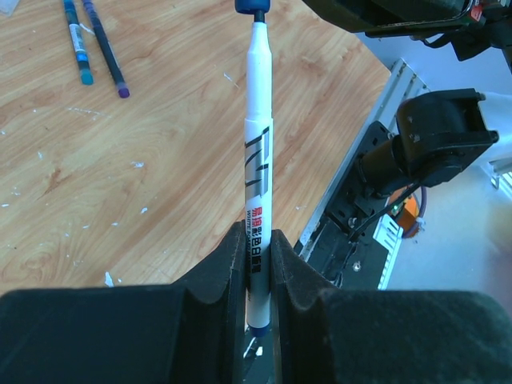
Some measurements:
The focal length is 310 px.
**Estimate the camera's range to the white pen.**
4.0 inches.

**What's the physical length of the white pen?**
4.7 inches.

